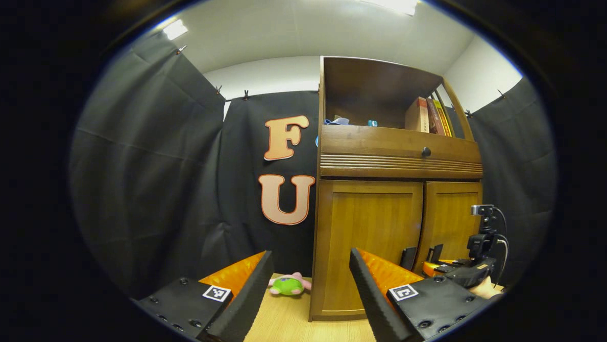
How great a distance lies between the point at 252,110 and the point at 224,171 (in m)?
0.489

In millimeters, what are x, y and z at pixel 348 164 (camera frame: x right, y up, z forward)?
(111, 17, 387)

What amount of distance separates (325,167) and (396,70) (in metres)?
0.674

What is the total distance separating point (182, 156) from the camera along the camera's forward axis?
0.616 metres

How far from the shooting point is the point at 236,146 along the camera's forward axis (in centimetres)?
94.2

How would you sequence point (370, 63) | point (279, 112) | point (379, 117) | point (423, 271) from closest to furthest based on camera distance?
point (423, 271) → point (370, 63) → point (379, 117) → point (279, 112)

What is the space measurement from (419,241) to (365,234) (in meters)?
0.190

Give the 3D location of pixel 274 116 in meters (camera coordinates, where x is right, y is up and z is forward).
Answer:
(-0.183, 0.395, 0.977)

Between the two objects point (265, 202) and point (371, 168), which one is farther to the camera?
point (265, 202)

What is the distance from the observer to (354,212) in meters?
0.374

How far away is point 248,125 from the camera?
0.972m

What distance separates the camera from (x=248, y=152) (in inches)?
37.71

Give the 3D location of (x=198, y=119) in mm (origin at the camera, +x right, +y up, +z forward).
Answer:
(-582, 326, 733)

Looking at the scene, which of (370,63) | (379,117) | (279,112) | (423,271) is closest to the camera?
(423,271)

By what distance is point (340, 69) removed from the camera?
0.614 m

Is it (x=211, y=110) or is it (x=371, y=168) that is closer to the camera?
(x=371, y=168)

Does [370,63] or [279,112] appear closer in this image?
[370,63]

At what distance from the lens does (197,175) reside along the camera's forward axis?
73.2 centimetres

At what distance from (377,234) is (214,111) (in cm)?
112.0

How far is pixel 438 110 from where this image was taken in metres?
0.467

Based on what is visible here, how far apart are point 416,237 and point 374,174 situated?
0.247 metres

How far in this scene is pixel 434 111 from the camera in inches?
18.67

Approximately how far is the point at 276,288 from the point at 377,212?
22.56 inches
